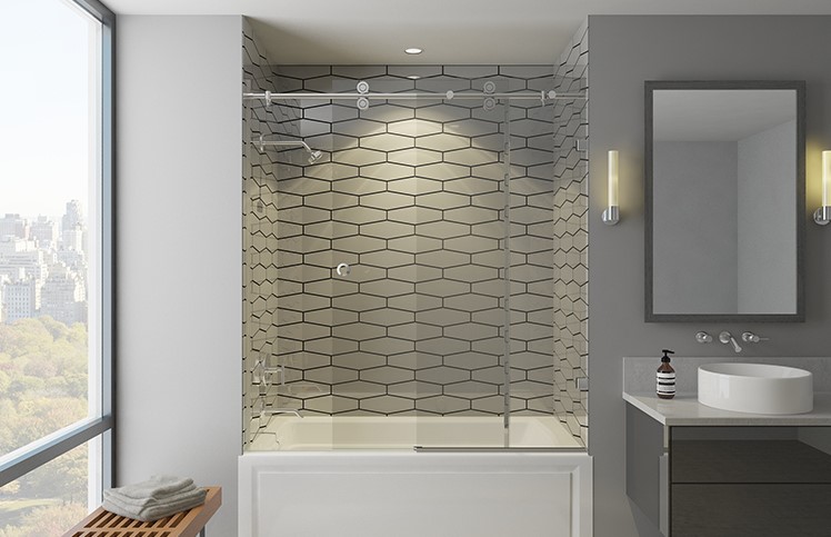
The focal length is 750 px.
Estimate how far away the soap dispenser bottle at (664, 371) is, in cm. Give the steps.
Opposite edges: (665, 349), (665, 399)
True size ≈ 21.4 cm
Size in the image = 399 - 349 = 50 px
Distance = focal length × true size / size in the image = 750 × 21.4 / 50 = 321.0 cm
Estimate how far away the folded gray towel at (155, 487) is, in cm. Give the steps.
Opposite edges: (108, 496), (192, 479)
True size ≈ 32.9 cm
Size in the image = √((192 - 108)² + (496 - 479)²) = 86 px
Distance = focal length × true size / size in the image = 750 × 32.9 / 86 = 286.9 cm
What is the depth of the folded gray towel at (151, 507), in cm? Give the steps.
Opposite edges: (102, 506), (206, 498)
True size ≈ 39.1 cm
Size in the image = √((206 - 102)² + (506 - 498)²) = 104 px
Distance = focal length × true size / size in the image = 750 × 39.1 / 104 = 282.0 cm
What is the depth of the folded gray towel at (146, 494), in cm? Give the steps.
Opposite edges: (103, 500), (200, 487)
True size ≈ 36.9 cm
Size in the image = √((200 - 103)² + (500 - 487)²) = 98 px
Distance = focal length × true size / size in the image = 750 × 36.9 / 98 = 282.4 cm
